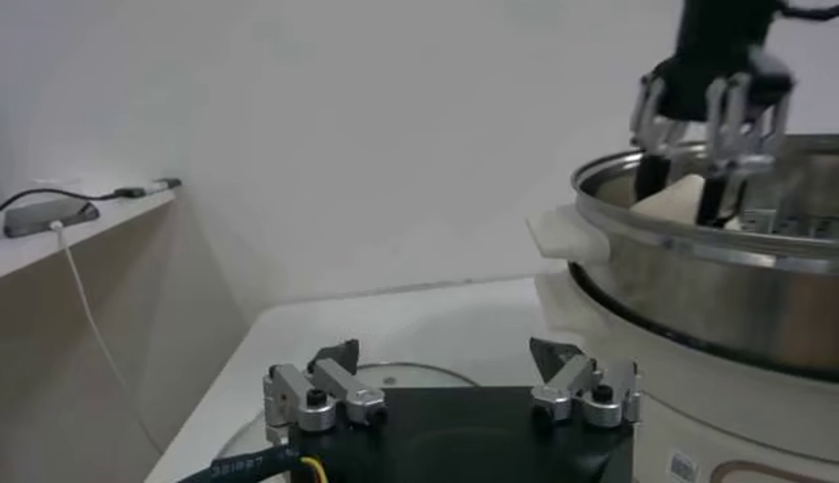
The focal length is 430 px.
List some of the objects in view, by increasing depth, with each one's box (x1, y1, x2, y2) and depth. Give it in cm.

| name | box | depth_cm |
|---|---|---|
| stainless steel steamer pot | [531, 135, 839, 381] | 21.4 |
| white electric cooker | [536, 272, 839, 483] | 26.1 |
| white shelf | [0, 190, 174, 277] | 40.6 |

